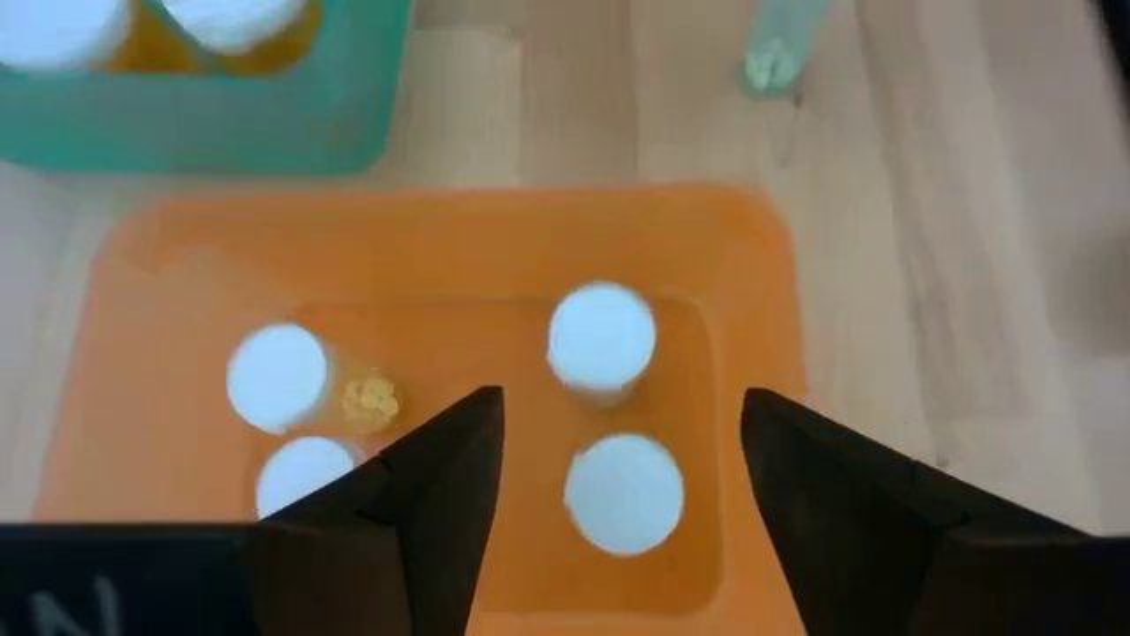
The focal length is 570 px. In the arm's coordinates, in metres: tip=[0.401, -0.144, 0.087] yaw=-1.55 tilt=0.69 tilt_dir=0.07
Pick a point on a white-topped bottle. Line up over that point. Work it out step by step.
White-topped bottle: at (602, 325)
Going straight down, the gripper lands at: (618, 442)
Gap right in the image ≈ -0.003 m
Gap up in the image ≈ 0.028 m
Image right, in the arm's axes = (cos(yaw), sin(yaw)) = (cos(-1.55), sin(-1.55)) = (0.021, -1.000)
Image up, in the arm's axes = (-sin(yaw), cos(yaw)) = (1.000, 0.021)
Move = gap right * image right + gap up * image up = -0.003 * (0.021, -1.000) + 0.028 * (1.000, 0.021) = (0.028, 0.004) m
Goal = tip + move = (0.401, -0.144) + (0.028, 0.004) = (0.429, -0.140) m
Length of the move = sqrt(0.028^2 + 0.004^2) = 0.028 m
Lined up already (within 0.02 m)? 0.028 >= 0.02, so no
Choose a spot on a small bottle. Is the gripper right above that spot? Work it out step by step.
Small bottle: at (256, 32)
Going straight down, the gripper lands at: (618, 442)
Gap right in the image ≈ -0.108 m
Gap up in the image ≈ 0.125 m
Image right, in the arm's axes = (cos(yaw), sin(yaw)) = (cos(-1.55), sin(-1.55)) = (0.021, -1.000)
Image up, in the arm's axes = (-sin(yaw), cos(yaw)) = (1.000, 0.021)
Move = gap right * image right + gap up * image up = -0.108 * (0.021, -1.000) + 0.125 * (1.000, 0.021) = (0.123, 0.111) m
Goal = tip + move = (0.401, -0.144) + (0.123, 0.111) = (0.524, -0.033) m
Length of the move = sqrt(0.123^2 + 0.111^2) = 0.166 m
Lined up (within 0.02 m)? 0.166 >= 0.02, so no
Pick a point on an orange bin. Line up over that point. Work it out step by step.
Orange bin: at (426, 280)
Going straight down, the gripper lands at: (618, 442)
Gap right in the image ≈ -0.065 m
Gap up in the image ≈ 0.064 m
Image right, in the arm's axes = (cos(yaw), sin(yaw)) = (cos(-1.55), sin(-1.55)) = (0.021, -1.000)
Image up, in the arm's axes = (-sin(yaw), cos(yaw)) = (1.000, 0.021)
Move = gap right * image right + gap up * image up = -0.065 * (0.021, -1.000) + 0.064 * (1.000, 0.021) = (0.063, 0.066) m
Goal = tip + move = (0.401, -0.144) + (0.063, 0.066) = (0.464, -0.078) m
Length of the move = sqrt(0.063^2 + 0.066^2) = 0.091 m
Lined up already (within 0.02 m)? 0.091 >= 0.02, so no
